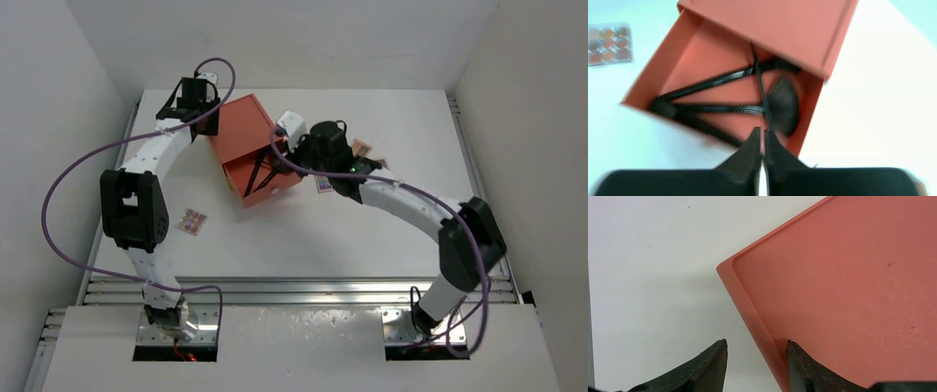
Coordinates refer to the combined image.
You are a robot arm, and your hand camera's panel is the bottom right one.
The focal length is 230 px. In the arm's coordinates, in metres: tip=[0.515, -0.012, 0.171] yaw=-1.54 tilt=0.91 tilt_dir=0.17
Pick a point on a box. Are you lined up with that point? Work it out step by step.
Box: at (858, 293)
Where the gripper would land if lowered straight down: (760, 343)
Error right in the image ≈ 0.066 m
Error up in the image ≈ 0.033 m
Image right, in the arm's axes = (cos(yaw), sin(yaw)) = (cos(-1.54), sin(-1.54)) = (0.031, -1.000)
Image up, in the arm's axes = (-sin(yaw), cos(yaw)) = (1.000, 0.031)
Move = error right × image right + error up × image up = 0.066 × (0.031, -1.000) + 0.033 × (1.000, 0.031) = (0.035, -0.065) m
New position = tip + move = (0.515, -0.012) + (0.035, -0.065) = (0.550, -0.077) m
Length of the move = √(0.035² + (-0.065)²) = 0.074 m
Lined up (within 0.02 m)? 0.074 ≥ 0.02, so no
